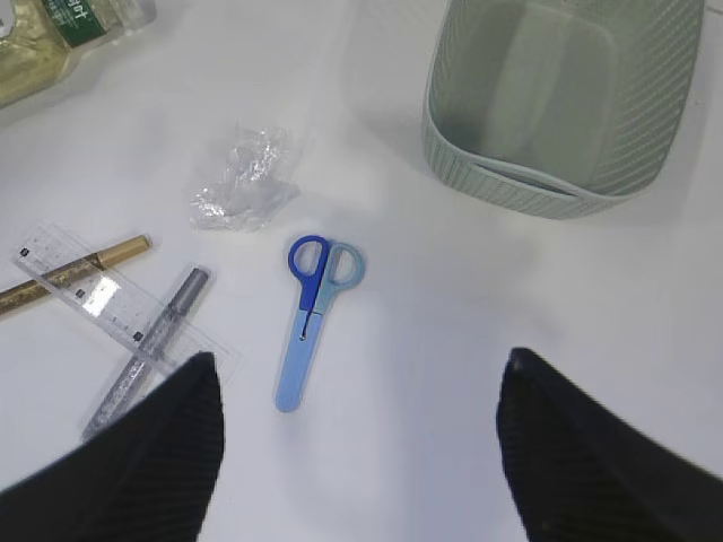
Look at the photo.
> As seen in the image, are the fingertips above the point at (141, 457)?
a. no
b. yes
b.
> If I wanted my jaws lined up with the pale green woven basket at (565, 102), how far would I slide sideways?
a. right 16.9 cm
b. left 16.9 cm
a.
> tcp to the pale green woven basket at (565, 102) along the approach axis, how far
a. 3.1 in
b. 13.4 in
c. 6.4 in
b.
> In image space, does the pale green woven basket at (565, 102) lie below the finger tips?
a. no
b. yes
a.
